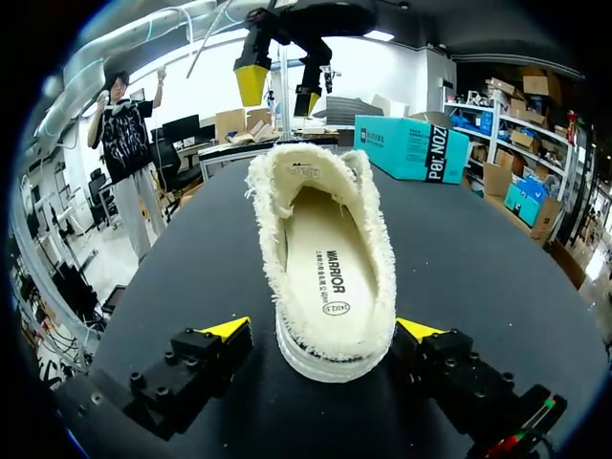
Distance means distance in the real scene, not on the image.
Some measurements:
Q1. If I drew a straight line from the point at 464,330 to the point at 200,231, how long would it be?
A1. 32.5 cm

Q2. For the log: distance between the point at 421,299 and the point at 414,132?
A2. 37.3 cm

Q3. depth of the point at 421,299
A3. 15.3 cm

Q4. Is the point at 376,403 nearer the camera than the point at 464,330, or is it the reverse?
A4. the point at 376,403

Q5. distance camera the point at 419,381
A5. 5.9 cm

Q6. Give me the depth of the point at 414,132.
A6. 35.3 cm

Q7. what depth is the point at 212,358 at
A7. 6.3 cm

